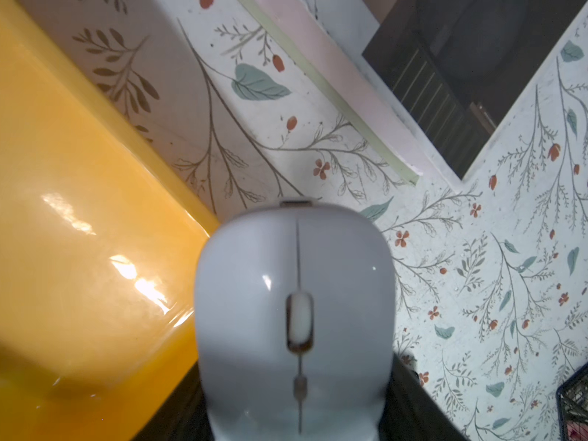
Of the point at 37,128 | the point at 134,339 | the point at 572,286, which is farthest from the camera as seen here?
the point at 572,286

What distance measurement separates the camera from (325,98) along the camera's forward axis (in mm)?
156

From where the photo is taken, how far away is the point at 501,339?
269 mm

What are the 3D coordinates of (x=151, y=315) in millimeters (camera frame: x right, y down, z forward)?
(-87, 54, 151)

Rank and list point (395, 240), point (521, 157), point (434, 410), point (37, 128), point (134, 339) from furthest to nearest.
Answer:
point (521, 157) > point (395, 240) > point (134, 339) > point (37, 128) > point (434, 410)

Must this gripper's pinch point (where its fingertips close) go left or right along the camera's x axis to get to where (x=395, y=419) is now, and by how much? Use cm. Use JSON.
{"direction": "right", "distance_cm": 2.9}

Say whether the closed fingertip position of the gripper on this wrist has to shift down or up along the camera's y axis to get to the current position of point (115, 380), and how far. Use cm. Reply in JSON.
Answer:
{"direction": "down", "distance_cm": 4.3}

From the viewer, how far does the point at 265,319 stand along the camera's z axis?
6.2 cm

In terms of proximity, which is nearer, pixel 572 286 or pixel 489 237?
pixel 489 237

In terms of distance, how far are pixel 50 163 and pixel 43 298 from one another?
0.225ft

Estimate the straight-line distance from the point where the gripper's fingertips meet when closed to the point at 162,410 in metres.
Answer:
0.05

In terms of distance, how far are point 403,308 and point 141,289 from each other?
0.658ft

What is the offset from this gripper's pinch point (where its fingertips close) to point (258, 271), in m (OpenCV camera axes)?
(-0.009, -0.039, -0.034)

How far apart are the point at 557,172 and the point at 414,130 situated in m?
0.21

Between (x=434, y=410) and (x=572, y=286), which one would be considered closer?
(x=434, y=410)

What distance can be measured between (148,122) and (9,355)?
0.14 m

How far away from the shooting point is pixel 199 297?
0.210 feet

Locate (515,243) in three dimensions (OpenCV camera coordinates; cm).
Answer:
(21.5, 2.1, 23.9)

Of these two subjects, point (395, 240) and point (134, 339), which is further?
point (395, 240)

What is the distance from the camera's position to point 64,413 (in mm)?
146

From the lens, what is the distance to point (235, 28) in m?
0.13

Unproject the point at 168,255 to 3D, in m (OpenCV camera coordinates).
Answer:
(-0.075, 0.020, 0.147)

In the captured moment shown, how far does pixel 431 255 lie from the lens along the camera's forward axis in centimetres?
21.1

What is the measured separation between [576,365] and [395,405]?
0.46 metres

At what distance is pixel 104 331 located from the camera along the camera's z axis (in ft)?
0.48

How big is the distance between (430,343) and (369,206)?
5.93 inches

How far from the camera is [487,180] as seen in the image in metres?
0.21
